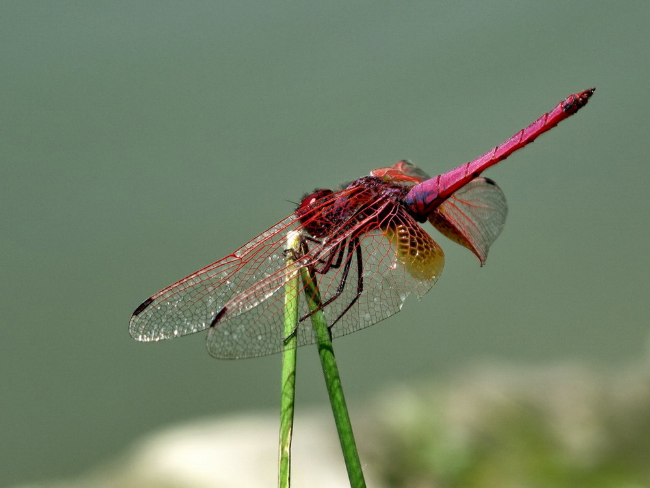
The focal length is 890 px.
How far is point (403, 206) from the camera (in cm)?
9.6
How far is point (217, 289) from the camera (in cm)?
9.4
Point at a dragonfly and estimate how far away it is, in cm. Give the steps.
Position in the image: (344, 254)
Edges: (136, 339), (594, 88)
Size in the image = √((594 - 136)² + (339 - 88)²) = 522 px
True size ≈ 5.5 cm
Distance = focal length × true size / size in the image = 890 × 5.5 / 522 = 9.4 cm
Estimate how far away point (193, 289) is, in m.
0.094
